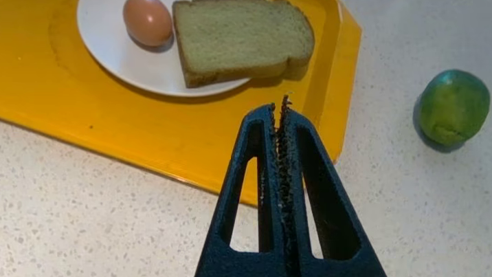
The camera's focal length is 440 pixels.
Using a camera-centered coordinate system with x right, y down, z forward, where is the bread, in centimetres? (1.0, -10.3, 42.9)
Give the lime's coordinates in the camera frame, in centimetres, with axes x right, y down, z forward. (20.7, -4.0, 41.5)
